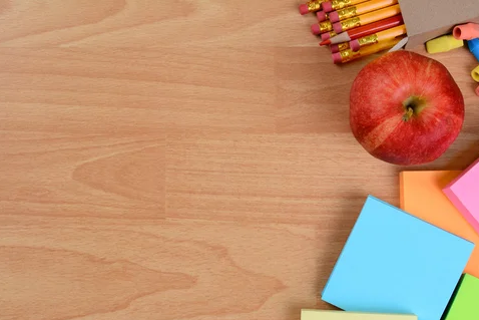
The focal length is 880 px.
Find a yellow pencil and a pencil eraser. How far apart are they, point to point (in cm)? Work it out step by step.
Yellow pencil: pixel (363, 51), depth ≈ 60.0 cm
Pencil eraser: pixel (443, 44), depth ≈ 59.5 cm
Offset in the image plane ≈ 5.3 cm
Depth offset = 60.0 - 59.5 = 0.5 cm
Total distance = √(offset in the image plane² + depth offset²) = √(5.3² + 0.5²) = 5.3 cm
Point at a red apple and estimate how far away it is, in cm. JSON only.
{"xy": [406, 108], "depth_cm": 55.8}
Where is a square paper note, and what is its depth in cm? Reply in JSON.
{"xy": [398, 267], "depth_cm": 58.3}
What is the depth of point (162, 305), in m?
0.60
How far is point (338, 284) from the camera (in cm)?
58.4
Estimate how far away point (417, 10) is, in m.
0.59
